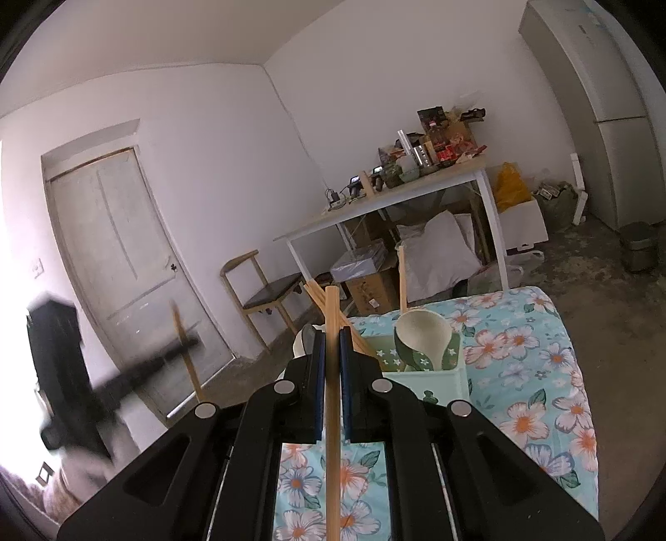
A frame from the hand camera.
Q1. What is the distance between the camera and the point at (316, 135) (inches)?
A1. Close to 96 inches.

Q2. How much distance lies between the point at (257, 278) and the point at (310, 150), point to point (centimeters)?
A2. I get 158 centimeters.

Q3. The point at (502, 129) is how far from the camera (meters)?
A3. 1.42 meters, roughly.

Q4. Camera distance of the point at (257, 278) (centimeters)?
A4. Looks like 193 centimeters.

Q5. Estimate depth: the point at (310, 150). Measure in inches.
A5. 101 inches.

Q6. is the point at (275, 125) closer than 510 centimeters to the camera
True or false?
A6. True

